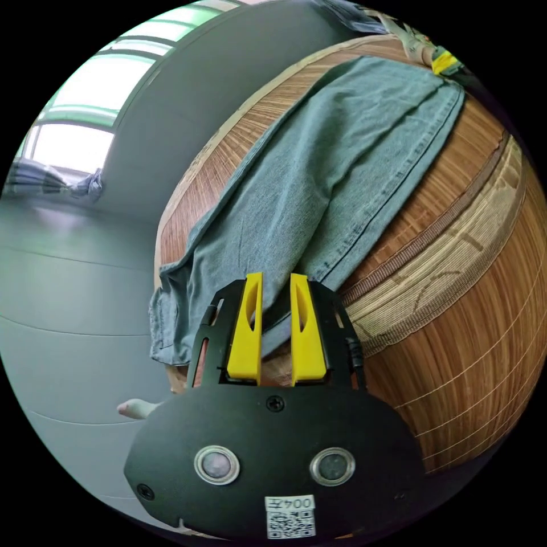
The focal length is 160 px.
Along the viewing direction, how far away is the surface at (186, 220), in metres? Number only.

0.476

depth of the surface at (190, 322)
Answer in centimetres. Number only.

33.5

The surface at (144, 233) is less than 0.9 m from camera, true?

No

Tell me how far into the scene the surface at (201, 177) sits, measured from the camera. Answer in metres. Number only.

0.468

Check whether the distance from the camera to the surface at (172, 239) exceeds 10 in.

Yes

